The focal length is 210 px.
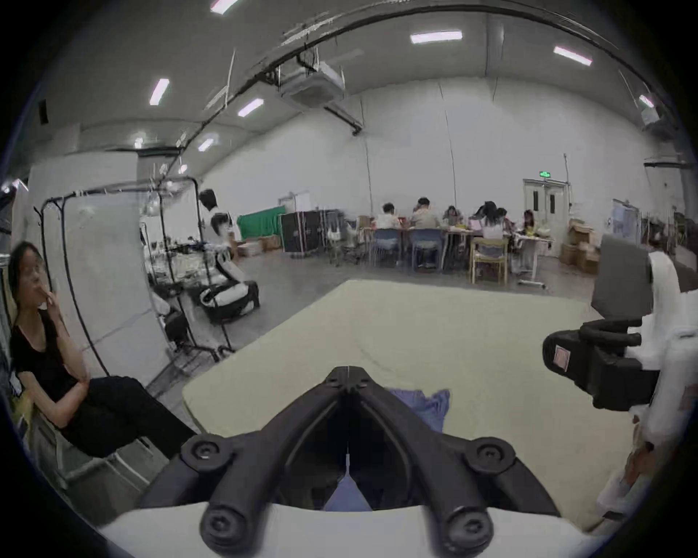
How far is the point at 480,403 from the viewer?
475mm

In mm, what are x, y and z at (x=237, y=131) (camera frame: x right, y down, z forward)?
(-4571, -6075, 6192)

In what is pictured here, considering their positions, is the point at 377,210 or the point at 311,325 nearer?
the point at 311,325

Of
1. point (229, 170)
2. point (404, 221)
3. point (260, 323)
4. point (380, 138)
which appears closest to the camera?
point (260, 323)

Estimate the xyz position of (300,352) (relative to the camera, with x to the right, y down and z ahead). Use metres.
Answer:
(-0.207, 0.309, 0.832)

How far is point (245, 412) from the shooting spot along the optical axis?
521 mm

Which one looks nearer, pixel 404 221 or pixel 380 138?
pixel 404 221

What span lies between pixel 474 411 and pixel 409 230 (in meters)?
3.36

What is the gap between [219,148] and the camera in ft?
22.36

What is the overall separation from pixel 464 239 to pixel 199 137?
32.027 ft

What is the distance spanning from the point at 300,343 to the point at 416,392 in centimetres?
54.8

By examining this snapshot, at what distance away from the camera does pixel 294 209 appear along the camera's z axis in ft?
24.99

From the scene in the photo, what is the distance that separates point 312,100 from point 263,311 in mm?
3678

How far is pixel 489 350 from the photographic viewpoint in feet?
2.27

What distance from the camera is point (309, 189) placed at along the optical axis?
7.07 meters

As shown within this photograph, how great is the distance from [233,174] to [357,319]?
1095.5 cm

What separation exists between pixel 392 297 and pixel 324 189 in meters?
6.48

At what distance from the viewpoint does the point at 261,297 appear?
2.94 meters

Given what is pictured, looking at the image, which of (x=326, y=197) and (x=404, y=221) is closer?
(x=404, y=221)

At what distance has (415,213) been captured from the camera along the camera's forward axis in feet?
10.48

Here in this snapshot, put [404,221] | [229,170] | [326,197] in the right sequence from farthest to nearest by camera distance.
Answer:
1. [229,170]
2. [326,197]
3. [404,221]

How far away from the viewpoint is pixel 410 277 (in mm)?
3333

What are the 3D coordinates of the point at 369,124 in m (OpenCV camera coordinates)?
(0.658, -4.942, 5.346)
